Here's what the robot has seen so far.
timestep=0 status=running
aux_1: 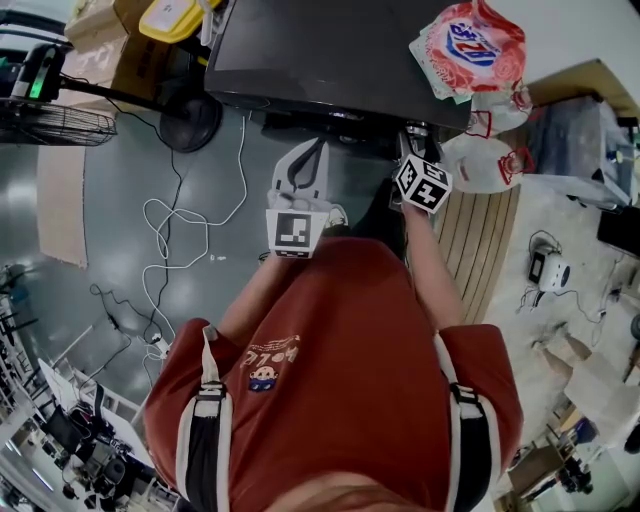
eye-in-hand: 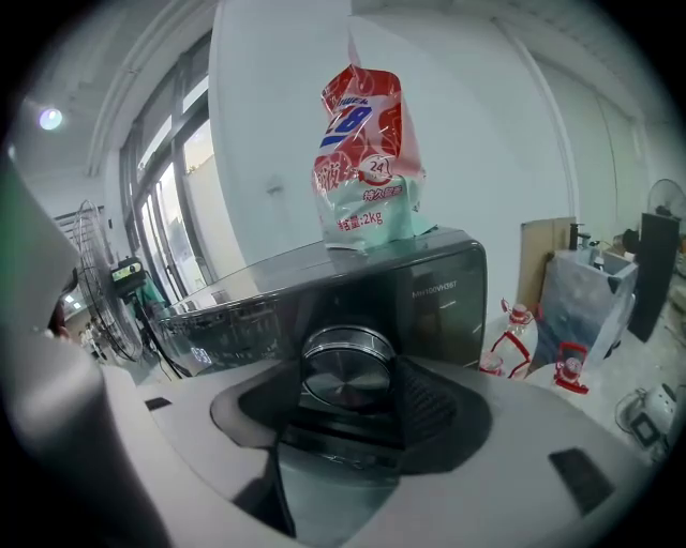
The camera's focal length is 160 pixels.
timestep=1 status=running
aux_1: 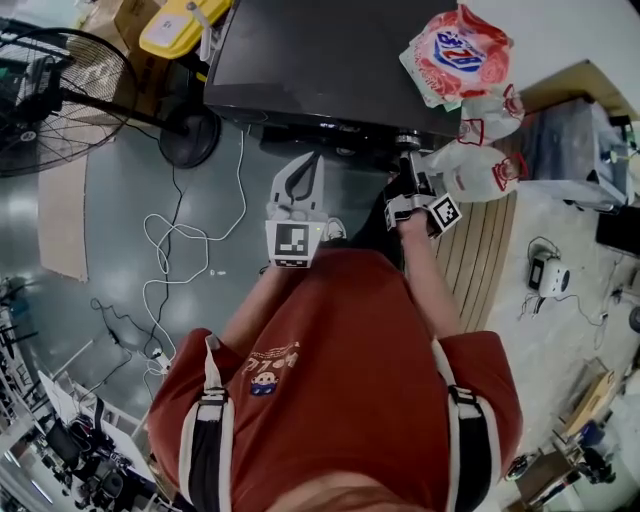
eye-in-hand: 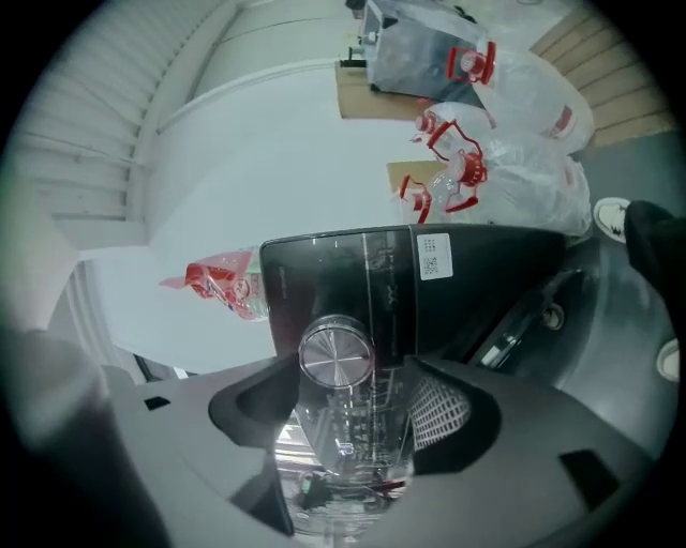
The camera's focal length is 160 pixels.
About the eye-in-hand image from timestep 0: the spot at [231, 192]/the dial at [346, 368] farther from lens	spot at [231, 192]
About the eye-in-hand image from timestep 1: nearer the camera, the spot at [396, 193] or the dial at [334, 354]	dial at [334, 354]
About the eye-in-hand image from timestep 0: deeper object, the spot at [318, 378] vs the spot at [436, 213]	spot at [436, 213]
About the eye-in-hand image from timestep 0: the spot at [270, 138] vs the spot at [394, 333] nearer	spot at [394, 333]
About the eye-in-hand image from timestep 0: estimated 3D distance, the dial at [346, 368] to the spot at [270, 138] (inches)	45.0
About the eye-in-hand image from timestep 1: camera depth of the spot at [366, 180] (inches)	15.1
